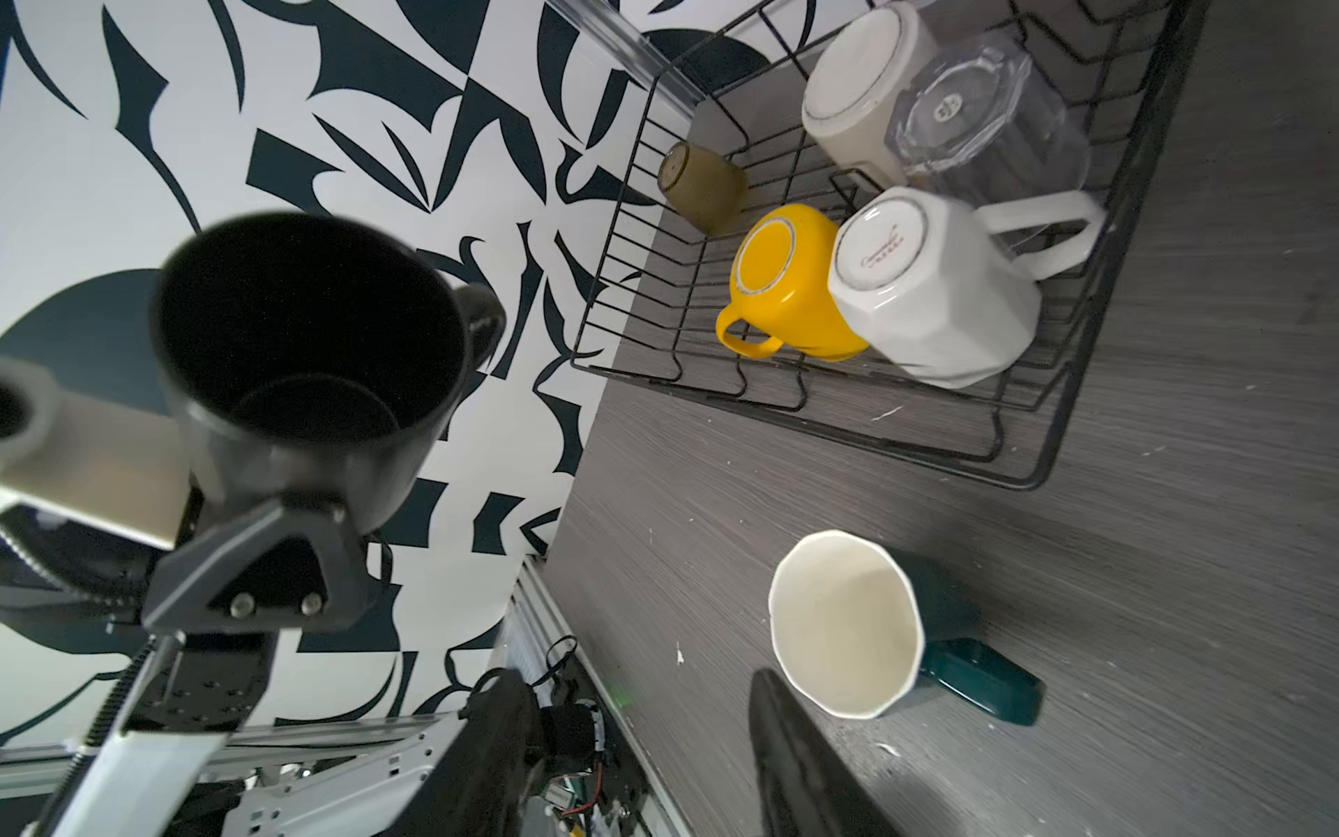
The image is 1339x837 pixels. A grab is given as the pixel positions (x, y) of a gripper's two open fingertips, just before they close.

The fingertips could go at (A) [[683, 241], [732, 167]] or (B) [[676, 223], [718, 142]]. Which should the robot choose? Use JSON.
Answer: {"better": "B", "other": "misses"}

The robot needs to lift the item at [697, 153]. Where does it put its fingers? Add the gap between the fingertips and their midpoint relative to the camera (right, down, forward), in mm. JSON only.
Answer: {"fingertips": [[673, 225], [720, 139]], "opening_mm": 88, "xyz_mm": [54, -232, 489]}

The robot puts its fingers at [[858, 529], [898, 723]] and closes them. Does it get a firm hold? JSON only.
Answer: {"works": true}

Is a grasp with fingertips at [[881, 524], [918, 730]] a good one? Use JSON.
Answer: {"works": true}

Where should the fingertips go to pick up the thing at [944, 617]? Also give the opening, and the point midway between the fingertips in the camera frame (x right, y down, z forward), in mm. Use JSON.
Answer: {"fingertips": [[869, 525], [911, 726]], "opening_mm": 90, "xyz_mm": [126, 94, 242]}

